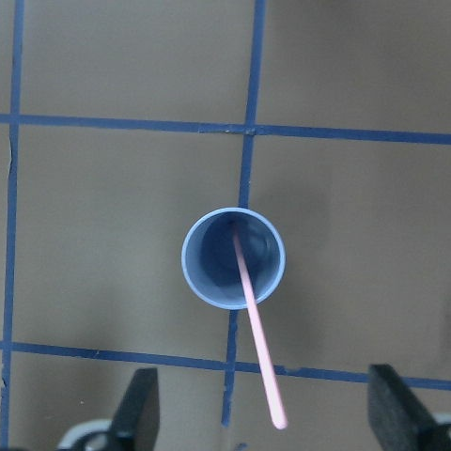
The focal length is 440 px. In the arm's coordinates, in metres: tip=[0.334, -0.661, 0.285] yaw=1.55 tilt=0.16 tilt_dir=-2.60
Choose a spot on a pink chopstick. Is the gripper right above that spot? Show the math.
Pink chopstick: at (272, 390)
Going straight down, the gripper lands at: (266, 288)
Offset right in the picture ≈ 0.003 m
Offset up in the picture ≈ -0.037 m
Picture right, in the arm's axes = (cos(yaw), sin(yaw)) = (cos(1.55), sin(1.55)) = (0.021, 1.000)
Picture up, in the arm's axes = (-sin(yaw), cos(yaw)) = (-1.000, 0.021)
Move = offset right × picture right + offset up × picture up = 0.003 × (0.021, 1.000) + (-0.037) × (-1.000, 0.021) = (0.037, 0.002) m
New position = tip + move = (0.334, -0.661) + (0.037, 0.002) = (0.371, -0.659) m
Length of the move = √(0.037² + 0.002²) = 0.037 m
Lined up (within 0.02 m)? 0.037 ≥ 0.02, so no
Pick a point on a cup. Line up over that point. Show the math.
Cup: at (209, 265)
Going straight down, the gripper lands at: (266, 288)
Offset right in the picture ≈ -0.054 m
Offset up in the picture ≈ 0.026 m
Picture right, in the arm's axes = (cos(yaw), sin(yaw)) = (cos(1.55), sin(1.55)) = (0.021, 1.000)
Picture up, in the arm's axes = (-sin(yaw), cos(yaw)) = (-1.000, 0.021)
Move = offset right × picture right + offset up × picture up = -0.054 × (0.021, 1.000) + 0.026 × (-1.000, 0.021) = (-0.027, -0.053) m
New position = tip + move = (0.334, -0.661) + (-0.027, -0.053) = (0.307, -0.714) m
Length of the move = √((-0.027)² + (-0.053)²) = 0.059 m
Lined up before the move (within 0.02 m)? 0.059 ≥ 0.02, so no
